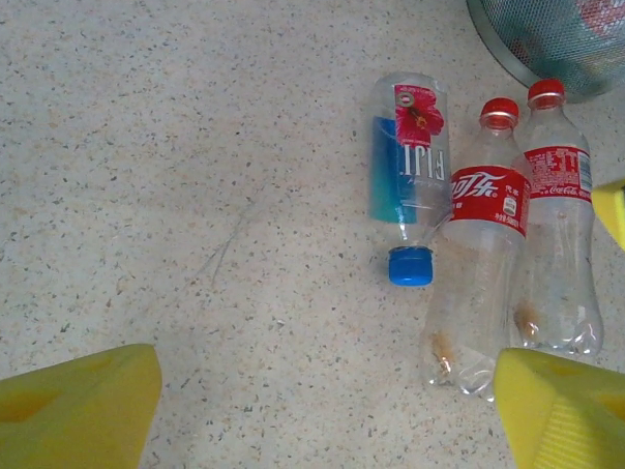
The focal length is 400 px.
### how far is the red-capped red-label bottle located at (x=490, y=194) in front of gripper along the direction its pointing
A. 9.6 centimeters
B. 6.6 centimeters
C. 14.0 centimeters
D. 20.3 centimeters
D. 20.3 centimeters

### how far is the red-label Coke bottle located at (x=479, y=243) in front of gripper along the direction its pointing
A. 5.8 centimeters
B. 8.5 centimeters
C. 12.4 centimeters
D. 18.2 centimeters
D. 18.2 centimeters

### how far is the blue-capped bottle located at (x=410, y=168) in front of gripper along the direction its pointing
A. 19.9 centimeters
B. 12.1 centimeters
A. 19.9 centimeters

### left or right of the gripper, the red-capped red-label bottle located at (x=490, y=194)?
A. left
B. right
B. right

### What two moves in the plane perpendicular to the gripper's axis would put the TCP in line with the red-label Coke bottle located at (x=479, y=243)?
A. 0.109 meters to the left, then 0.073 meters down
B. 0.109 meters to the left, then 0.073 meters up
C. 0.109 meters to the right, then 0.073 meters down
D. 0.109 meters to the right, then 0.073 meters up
C. 0.109 meters to the right, then 0.073 meters down

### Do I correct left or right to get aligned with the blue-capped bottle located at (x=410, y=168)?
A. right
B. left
A. right

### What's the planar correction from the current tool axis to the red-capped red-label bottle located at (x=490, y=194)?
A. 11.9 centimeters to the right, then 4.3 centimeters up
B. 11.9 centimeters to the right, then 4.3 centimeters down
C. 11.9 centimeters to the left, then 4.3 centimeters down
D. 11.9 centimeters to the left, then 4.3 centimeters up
B. 11.9 centimeters to the right, then 4.3 centimeters down

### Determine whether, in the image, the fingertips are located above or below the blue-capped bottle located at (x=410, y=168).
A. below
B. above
A. below

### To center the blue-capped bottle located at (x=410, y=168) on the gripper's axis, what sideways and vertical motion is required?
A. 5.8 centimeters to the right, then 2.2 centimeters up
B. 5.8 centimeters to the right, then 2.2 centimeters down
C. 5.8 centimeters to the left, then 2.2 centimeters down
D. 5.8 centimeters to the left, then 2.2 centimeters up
B. 5.8 centimeters to the right, then 2.2 centimeters down

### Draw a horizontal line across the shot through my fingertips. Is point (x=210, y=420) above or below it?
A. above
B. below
B. below

